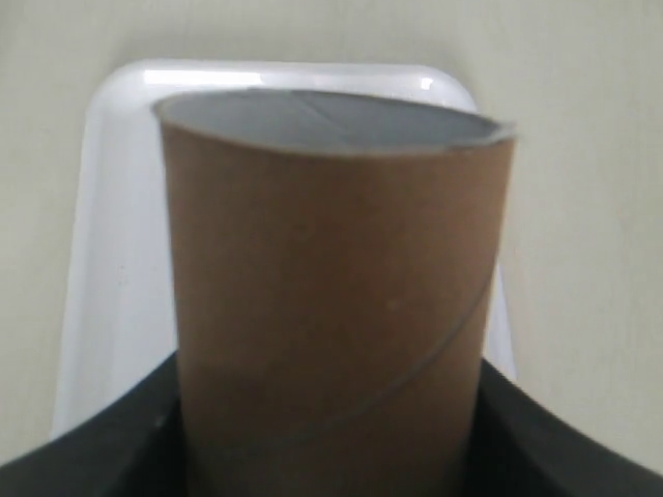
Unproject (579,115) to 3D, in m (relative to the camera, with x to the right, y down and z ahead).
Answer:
(0.139, -0.062, 0.286)

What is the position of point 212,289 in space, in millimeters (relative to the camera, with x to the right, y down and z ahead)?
(-16, 8, 68)

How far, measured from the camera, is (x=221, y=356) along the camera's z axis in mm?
71

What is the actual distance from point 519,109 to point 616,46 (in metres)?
0.08

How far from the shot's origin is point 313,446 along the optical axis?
0.229 feet

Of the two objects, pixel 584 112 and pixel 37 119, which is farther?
pixel 584 112

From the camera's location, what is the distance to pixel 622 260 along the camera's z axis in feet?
0.87

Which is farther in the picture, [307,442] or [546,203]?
[546,203]

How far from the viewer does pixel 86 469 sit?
2.46 inches

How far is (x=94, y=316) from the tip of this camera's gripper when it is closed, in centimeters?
14.9

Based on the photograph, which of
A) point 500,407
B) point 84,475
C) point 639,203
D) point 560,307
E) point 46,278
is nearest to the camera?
point 84,475

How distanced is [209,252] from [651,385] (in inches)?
10.11

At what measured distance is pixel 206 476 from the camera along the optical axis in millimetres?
81

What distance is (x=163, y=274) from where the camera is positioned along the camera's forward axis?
0.24m

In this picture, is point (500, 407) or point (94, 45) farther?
point (94, 45)

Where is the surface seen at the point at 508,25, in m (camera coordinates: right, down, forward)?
(0.103, -0.117, 0.298)

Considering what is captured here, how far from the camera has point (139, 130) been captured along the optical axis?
256 millimetres

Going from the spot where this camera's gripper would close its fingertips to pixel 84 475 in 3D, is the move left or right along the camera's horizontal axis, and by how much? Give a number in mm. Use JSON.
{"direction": "left", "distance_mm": 29}

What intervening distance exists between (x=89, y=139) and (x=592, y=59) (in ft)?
0.91

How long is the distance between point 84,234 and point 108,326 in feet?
0.14

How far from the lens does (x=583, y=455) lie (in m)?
0.07

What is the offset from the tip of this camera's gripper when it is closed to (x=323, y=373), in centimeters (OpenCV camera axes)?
(0.0, -1.3, -5.4)

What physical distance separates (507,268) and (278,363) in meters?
0.21

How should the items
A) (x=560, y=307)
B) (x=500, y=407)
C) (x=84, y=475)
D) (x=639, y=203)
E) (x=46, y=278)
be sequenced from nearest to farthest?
(x=84, y=475), (x=500, y=407), (x=46, y=278), (x=560, y=307), (x=639, y=203)

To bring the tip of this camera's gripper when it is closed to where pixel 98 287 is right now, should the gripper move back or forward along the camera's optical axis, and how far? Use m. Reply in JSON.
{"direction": "forward", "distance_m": 0.111}

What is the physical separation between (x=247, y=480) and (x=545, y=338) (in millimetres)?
209

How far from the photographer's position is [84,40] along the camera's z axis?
27.0cm
